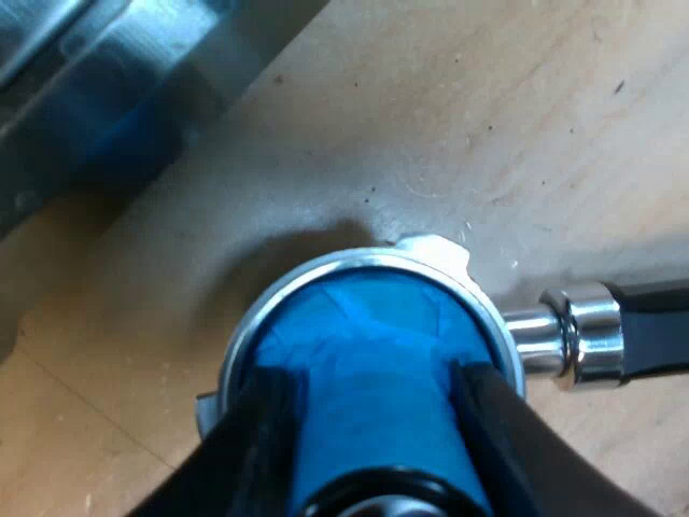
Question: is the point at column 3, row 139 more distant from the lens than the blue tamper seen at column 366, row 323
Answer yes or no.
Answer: no

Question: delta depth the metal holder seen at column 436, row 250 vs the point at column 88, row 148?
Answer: The metal holder seen at column 436, row 250 is more remote from the camera than the point at column 88, row 148 by 27 mm.

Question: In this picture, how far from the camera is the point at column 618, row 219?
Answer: The distance between the lens and the point at column 618, row 219 is 155 mm.

